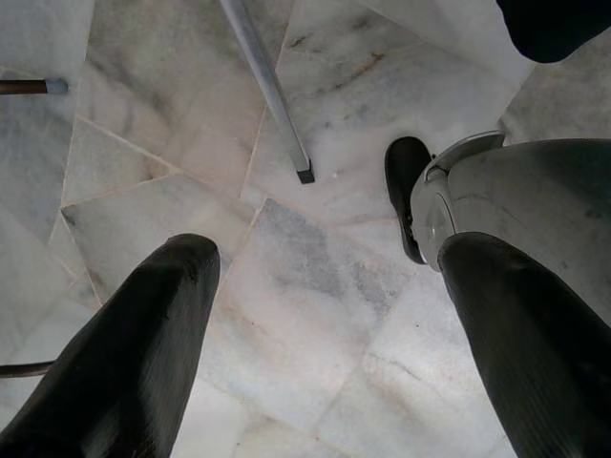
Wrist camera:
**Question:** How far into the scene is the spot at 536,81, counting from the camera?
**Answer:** Approx. 537 mm.

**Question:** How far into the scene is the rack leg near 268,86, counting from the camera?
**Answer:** Approx. 412 mm.

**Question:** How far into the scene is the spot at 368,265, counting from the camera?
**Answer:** Approx. 610 mm.

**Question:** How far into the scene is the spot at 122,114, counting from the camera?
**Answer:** Approx. 617 mm.

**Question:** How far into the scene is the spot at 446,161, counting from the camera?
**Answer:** Approx. 303 mm.

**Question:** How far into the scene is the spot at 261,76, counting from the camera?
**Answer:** Approx. 379 mm.

